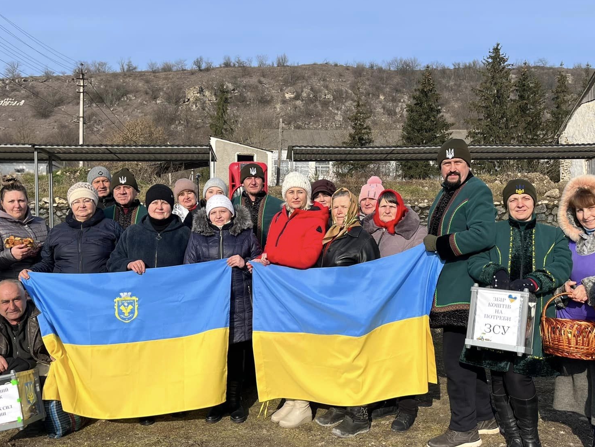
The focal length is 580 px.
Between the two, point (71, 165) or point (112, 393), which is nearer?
point (112, 393)

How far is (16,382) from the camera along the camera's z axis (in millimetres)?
4033

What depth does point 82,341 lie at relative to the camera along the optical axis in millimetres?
4461

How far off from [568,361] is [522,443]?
0.65 meters

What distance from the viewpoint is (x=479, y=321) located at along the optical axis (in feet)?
12.1

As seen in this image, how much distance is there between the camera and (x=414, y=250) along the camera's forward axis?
14.8 ft

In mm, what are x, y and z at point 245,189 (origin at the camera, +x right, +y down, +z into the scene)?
(-490, -316, 5506)

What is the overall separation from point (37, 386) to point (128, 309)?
33.5 inches

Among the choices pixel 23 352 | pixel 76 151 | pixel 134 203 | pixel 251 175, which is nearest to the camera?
pixel 23 352

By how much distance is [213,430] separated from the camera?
4.56m

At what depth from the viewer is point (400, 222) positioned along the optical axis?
16.0 ft

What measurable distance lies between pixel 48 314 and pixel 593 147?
12590mm

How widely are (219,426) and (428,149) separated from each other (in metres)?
9.98

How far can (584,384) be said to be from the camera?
3932 millimetres

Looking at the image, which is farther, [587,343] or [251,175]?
[251,175]

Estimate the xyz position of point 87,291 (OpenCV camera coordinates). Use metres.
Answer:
(-1.65, 0.54, 4.54)

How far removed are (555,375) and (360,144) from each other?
34.8 m

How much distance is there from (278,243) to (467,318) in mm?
1570

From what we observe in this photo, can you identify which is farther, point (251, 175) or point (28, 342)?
point (251, 175)

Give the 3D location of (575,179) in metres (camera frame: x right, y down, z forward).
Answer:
(1.86, -0.29, 3.90)

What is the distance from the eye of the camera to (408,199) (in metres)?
21.0

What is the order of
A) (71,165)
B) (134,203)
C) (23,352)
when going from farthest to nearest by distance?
1. (71,165)
2. (134,203)
3. (23,352)

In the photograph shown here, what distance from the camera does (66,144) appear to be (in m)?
13.2
